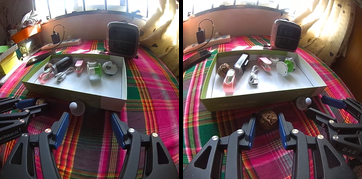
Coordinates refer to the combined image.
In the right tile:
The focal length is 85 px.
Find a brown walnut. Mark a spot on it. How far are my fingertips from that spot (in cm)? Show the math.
Where the fingertips would meet: pixel (266, 115), depth: about 13.1 cm
Brown walnut: pixel (268, 119), depth: about 10.4 cm
Forward = object depth - fingertip depth = 10.4 - 13.1 = -2.7 cm
Right of the fingertips: about 0.3 cm
Down from the fingertips: about -0.2 cm
Total distance = sqrt(forward^2 + right^2 + down^2) = sqrt((-2.7)^2 + 0.3^2 + (-0.2)^2) = 2.7 cm
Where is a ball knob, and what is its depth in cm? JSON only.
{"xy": [303, 103], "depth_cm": 13.9}
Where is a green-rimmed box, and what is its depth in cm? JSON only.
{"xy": [234, 101], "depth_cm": 10.8}
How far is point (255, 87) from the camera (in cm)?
16.2
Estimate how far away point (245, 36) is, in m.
0.402
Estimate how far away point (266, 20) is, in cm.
38.9
